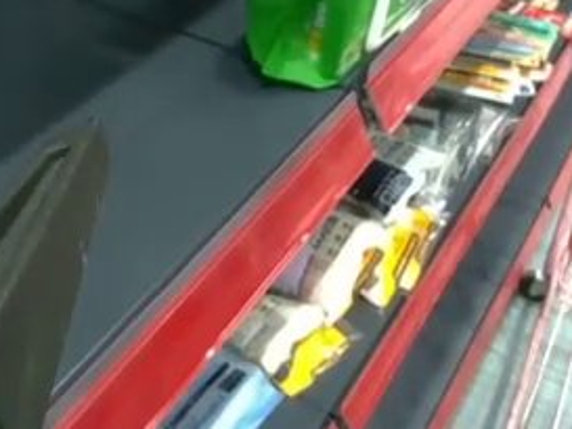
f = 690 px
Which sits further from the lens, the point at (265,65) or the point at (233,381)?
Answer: the point at (233,381)
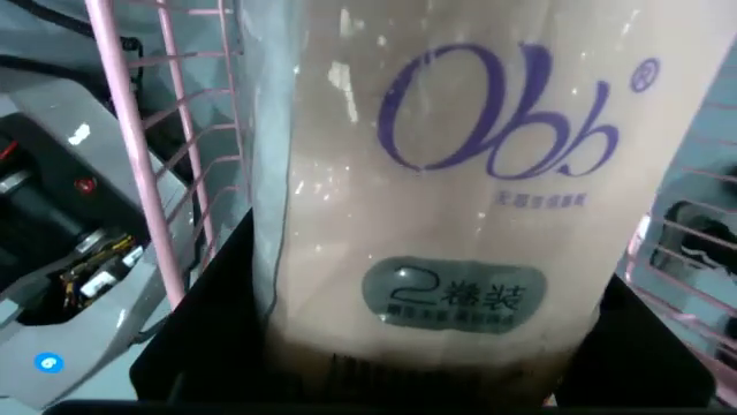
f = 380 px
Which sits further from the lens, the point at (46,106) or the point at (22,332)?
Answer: the point at (22,332)
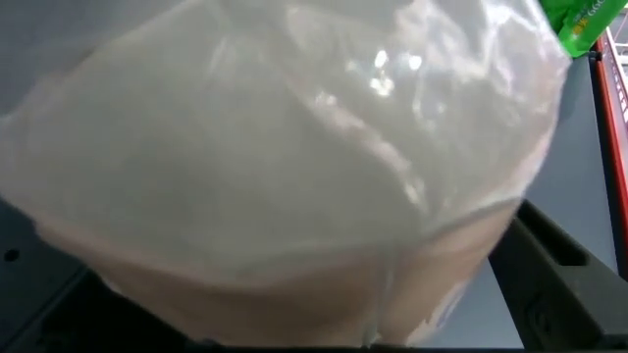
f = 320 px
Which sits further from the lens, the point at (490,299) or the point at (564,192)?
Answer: the point at (564,192)
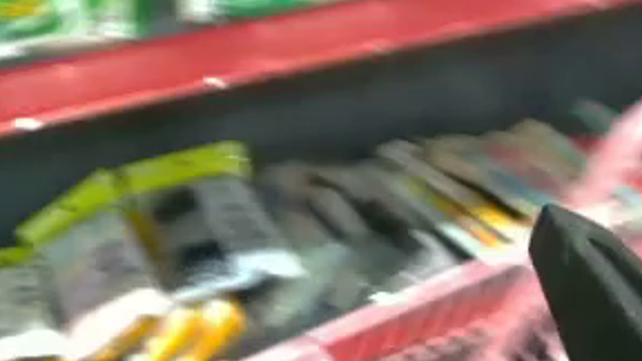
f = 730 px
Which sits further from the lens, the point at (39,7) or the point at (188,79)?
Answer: the point at (188,79)
